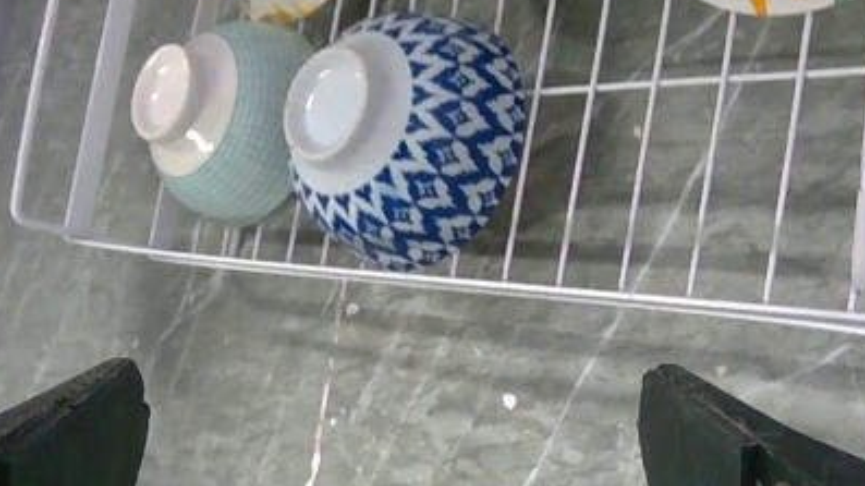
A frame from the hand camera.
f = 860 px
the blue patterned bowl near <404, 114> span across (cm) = 9.5
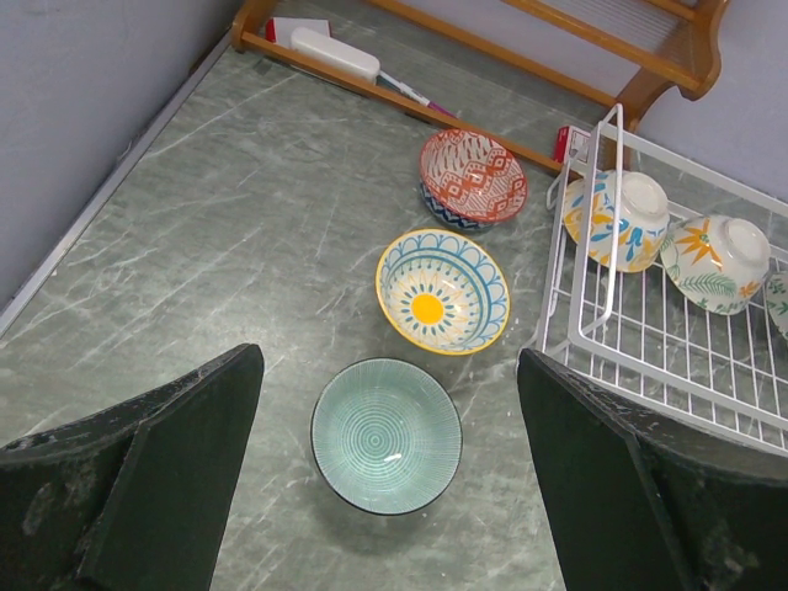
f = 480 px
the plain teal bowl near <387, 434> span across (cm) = 11.1
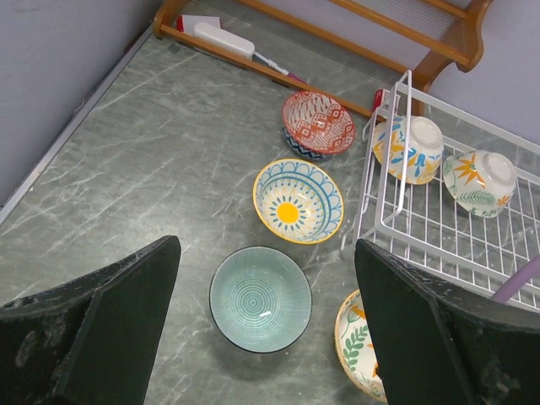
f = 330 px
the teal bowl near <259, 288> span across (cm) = 11.2
